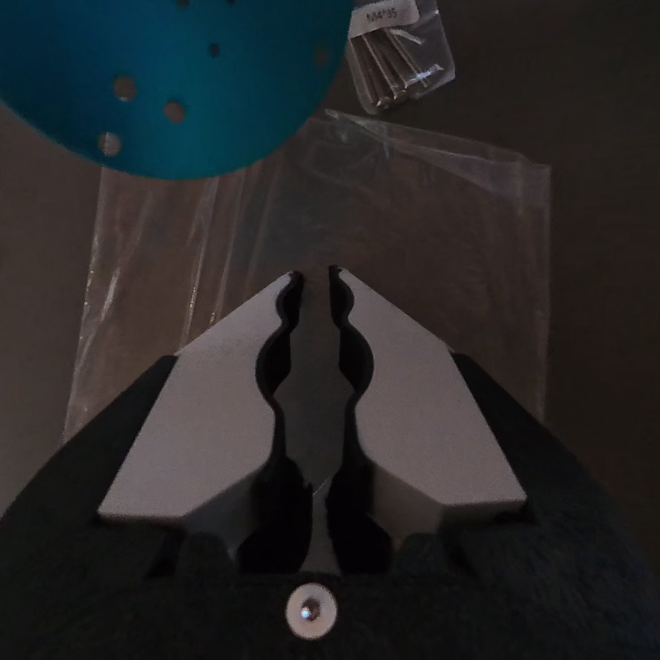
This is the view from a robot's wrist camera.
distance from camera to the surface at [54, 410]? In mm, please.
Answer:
About 163 mm
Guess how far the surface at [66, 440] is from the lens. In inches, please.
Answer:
About 6.3 in
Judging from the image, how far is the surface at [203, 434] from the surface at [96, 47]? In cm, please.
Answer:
About 7.6 cm
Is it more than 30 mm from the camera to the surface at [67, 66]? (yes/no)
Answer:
Yes
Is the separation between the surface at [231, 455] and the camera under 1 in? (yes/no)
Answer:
No
